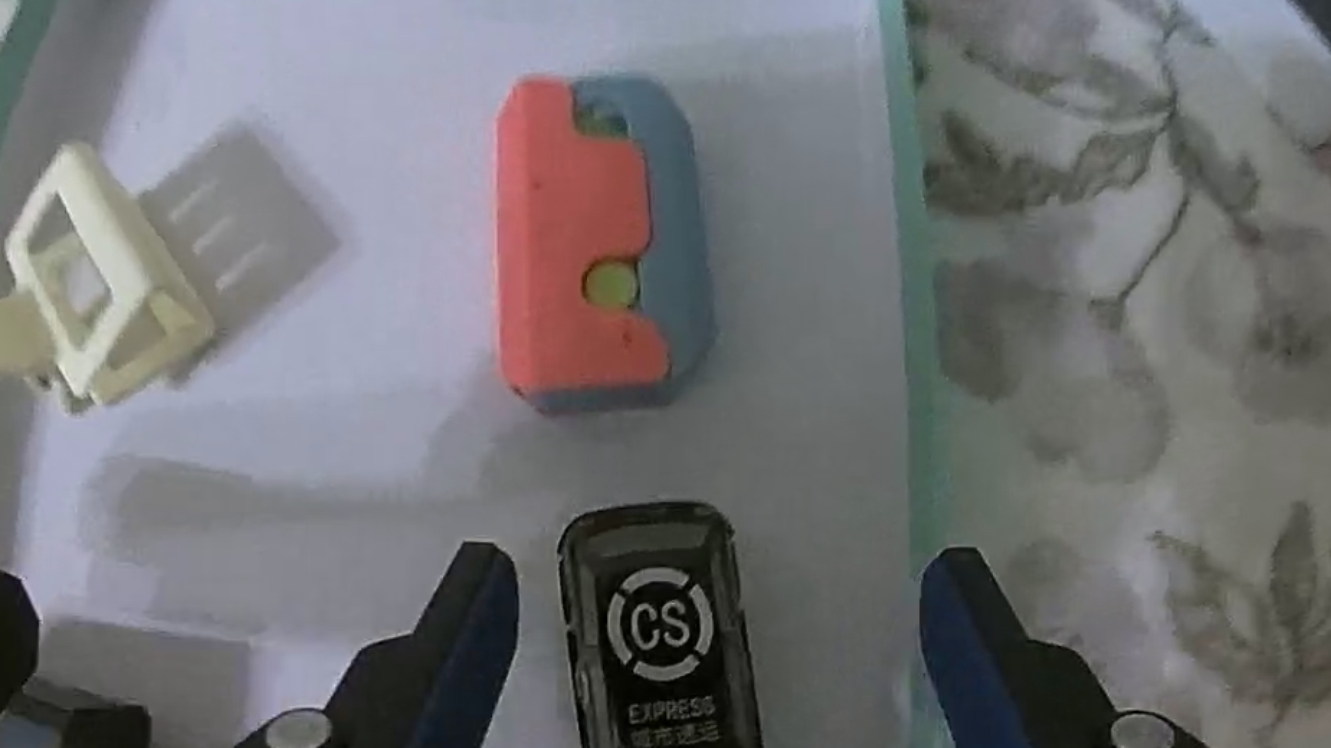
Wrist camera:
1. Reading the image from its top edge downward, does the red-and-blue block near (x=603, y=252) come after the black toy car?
No
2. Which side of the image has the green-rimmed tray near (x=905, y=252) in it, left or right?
Right
